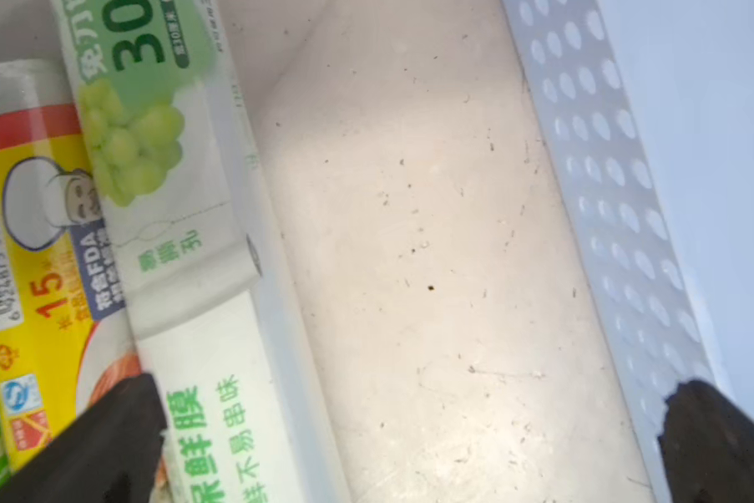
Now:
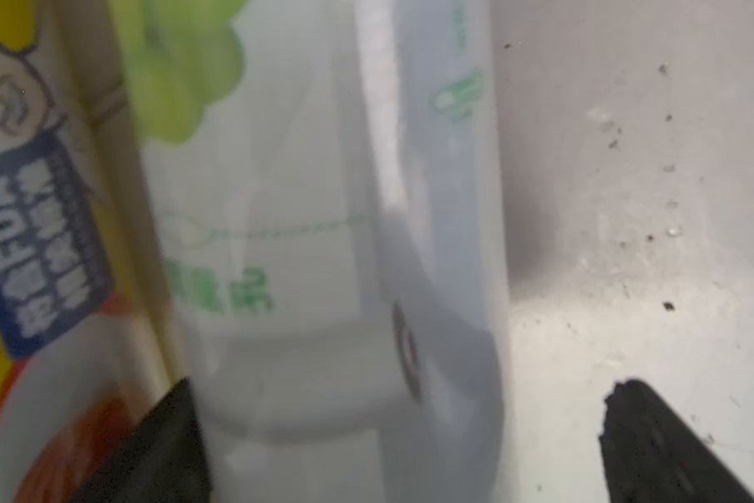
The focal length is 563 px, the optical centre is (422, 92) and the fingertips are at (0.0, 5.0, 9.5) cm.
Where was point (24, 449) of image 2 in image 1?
[96, 370]
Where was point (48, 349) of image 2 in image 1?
[106, 319]
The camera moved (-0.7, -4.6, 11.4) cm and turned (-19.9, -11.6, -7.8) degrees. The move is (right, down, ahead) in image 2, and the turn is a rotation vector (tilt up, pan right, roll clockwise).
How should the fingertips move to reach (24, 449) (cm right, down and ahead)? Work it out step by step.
In image 1: (96, 370)
Lens distortion: small
Without the rotation = (96, 370) rotated by (19.9, 11.6, 7.8) degrees = (238, 111)
Disparity in y = 111 − 449 = -338 px
Pixels from centre = 111 − 92 = 19 px
Depth = (focal length × move down − pixels from centre × move ahead) ÷ disparity = (563 × (-4.6) − 19 × 11.4) ÷ (-338) = (-2589.8 − 216.6) ÷ (-338) = -2806.4 ÷ (-338) = 8.3 cm
Right of the camera ≈ -5.9 cm
Down from the camera ≈ 5.0 cm
Offset = (right, down, depth) − fingertips = (-5.9, 5.0, 8.3) − (0.0, 5.0, 9.5) = (-5.9, 0.0, -1.2) cm
Between the fingers? no
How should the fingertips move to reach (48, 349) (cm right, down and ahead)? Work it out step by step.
In image 1: (106, 319)
Lens distortion: small
Without the rotation = (106, 319) rotated by (19.9, 11.6, 7.8) degrees = (245, 72)
Disparity in y = 72 − 349 = -277 px
Pixels from centre = 72 − 92 = -20 px
Depth = (focal length × move down − pixels from centre × move ahead) ÷ disparity = (563 × (-4.6) − (-20) × 11.4) ÷ (-277) = (-2589.8 − (-228)) ÷ (-277) = -2361.8 ÷ (-277) = 8.5 cm
Right of the camera ≈ -5.7 cm
Down from the camera ≈ 3.7 cm
Offset = (right, down, depth) − fingertips = (-5.7, 3.7, 8.5) − (0.0, 5.0, 9.5) = (-5.7, -1.3, -1.0) cm
Between the fingers? no
